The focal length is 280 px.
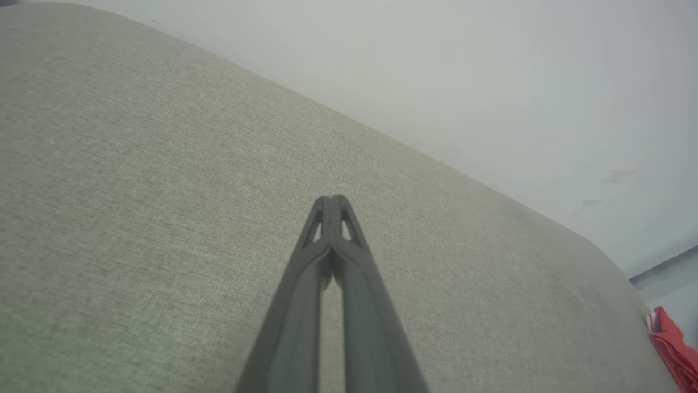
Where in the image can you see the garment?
(678, 351)

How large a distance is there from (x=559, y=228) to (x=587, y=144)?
26.7 centimetres

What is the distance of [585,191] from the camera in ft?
2.42

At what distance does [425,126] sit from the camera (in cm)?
62.6

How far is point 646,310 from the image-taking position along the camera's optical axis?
0.48 m

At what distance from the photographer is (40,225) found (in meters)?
0.14

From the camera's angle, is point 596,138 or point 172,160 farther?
point 596,138

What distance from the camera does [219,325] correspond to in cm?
15.9

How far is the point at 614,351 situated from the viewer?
0.33 metres

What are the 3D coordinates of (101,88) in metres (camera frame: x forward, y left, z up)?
(0.231, 0.219, 0.095)

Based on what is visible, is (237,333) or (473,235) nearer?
(237,333)

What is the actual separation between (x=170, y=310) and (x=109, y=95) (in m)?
0.20

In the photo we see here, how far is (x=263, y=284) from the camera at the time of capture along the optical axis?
18.4 centimetres

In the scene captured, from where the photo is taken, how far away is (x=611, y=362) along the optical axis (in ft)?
1.01

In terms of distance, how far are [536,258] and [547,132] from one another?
0.39 m

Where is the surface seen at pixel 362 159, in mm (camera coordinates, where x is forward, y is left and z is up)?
(345, -17, 47)

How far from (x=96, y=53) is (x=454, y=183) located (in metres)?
0.47

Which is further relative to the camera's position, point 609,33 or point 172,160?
point 609,33
